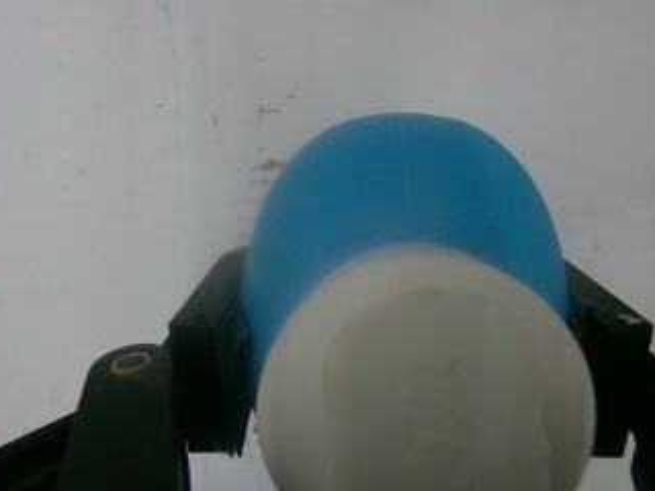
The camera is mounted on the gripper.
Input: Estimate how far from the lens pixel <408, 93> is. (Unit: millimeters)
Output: 269 mm
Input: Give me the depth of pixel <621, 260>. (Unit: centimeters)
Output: 26.0 cm
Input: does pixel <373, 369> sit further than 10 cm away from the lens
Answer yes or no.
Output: no
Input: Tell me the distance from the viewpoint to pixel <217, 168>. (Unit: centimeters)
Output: 29.3 cm
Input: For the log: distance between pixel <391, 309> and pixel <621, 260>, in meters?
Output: 0.260 m
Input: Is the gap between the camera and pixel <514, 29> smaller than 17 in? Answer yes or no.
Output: yes
